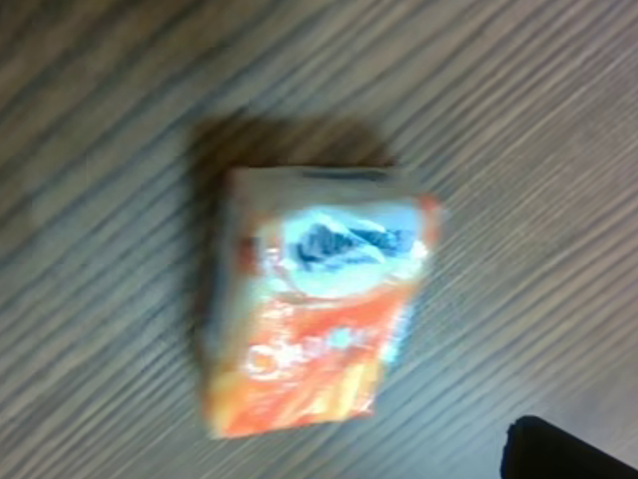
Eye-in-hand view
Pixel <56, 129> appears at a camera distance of 12 cm.
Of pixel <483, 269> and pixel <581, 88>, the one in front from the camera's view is pixel <581, 88>.
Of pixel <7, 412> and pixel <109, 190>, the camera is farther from pixel <7, 412>.
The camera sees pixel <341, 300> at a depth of 14 cm.
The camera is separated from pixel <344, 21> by 13 cm.
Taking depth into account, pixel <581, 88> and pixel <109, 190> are 14 cm apart.
